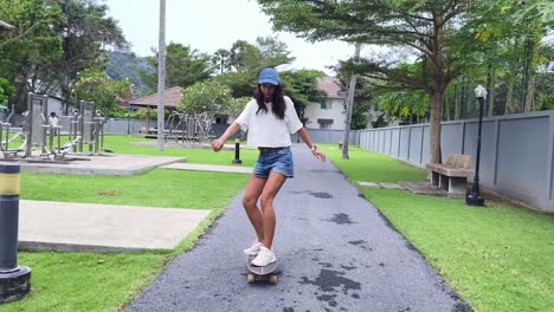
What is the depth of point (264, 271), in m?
4.20
